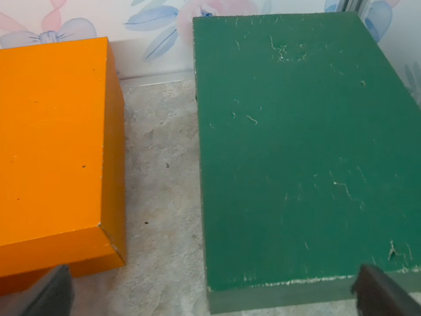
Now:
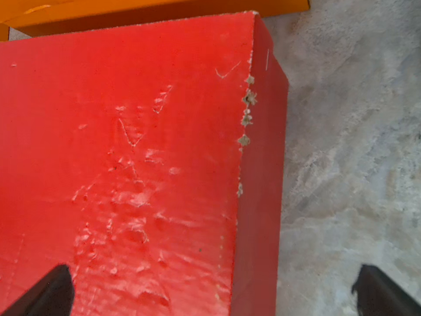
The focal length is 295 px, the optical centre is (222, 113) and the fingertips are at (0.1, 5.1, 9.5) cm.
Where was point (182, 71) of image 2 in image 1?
out of view
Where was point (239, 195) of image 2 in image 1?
out of view
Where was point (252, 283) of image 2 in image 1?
out of view
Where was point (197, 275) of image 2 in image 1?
out of view
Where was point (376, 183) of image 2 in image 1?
out of view
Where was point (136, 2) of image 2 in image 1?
out of view
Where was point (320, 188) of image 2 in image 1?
out of view
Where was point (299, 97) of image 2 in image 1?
out of view
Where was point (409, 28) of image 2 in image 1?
[195, 276]
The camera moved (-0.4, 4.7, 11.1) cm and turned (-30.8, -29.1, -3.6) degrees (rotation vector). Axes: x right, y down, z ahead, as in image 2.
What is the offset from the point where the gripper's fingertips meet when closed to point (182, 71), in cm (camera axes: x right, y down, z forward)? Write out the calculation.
Match in image 1: out of view, so can't triangulate
Depth by eye ≈ 17.2 cm
Right of the camera ≈ -2.3 cm
Down from the camera ≈ -2.3 cm
Offset = (right, down, depth) - fingertips = (-2.3, -2.3, 17.2) - (0.1, 5.1, 9.5) = (-2.4, -7.4, 7.7) cm
Would closing now pinch that exact spot? no
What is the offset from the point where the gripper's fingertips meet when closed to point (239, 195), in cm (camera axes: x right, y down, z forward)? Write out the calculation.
Match in image 1: out of view, so can't triangulate
Depth by eye ≈ 14.7 cm
Right of the camera ≈ 0.9 cm
Down from the camera ≈ 3.8 cm
Offset = (right, down, depth) - fingertips = (0.9, 3.8, 14.7) - (0.1, 5.1, 9.5) = (0.8, -1.3, 5.2) cm
Would closing now pinch that exact spot? no
